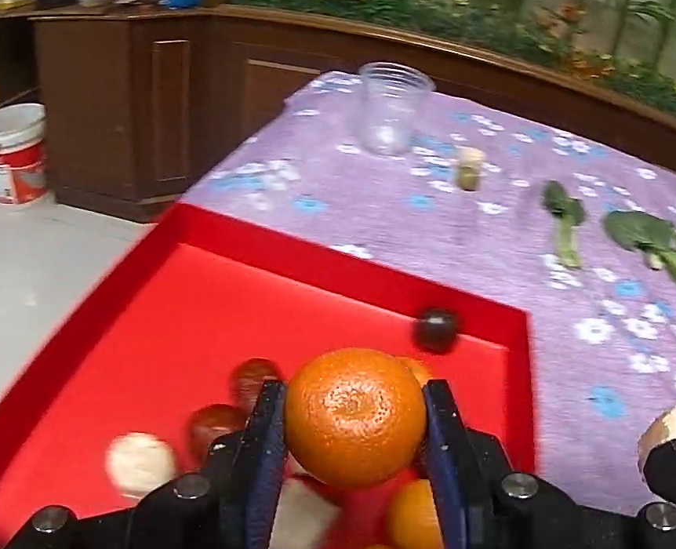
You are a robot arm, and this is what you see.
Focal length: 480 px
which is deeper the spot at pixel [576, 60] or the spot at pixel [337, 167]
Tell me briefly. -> I think the spot at pixel [576, 60].
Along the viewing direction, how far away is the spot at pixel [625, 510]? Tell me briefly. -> Looks like 8.2 inches.
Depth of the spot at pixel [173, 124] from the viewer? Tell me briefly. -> 57.0 inches, roughly.
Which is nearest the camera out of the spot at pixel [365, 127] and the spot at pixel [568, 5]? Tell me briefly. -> The spot at pixel [365, 127] is closest.
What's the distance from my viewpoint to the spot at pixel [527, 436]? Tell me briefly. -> The spot at pixel [527, 436] sits about 8.5 inches away.
